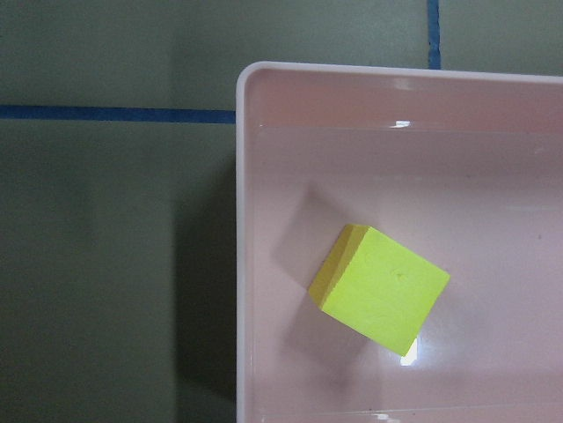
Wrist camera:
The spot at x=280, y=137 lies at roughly 12in from the camera.
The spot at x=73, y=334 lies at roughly 12in from the camera.
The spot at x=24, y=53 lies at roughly 12in from the camera.
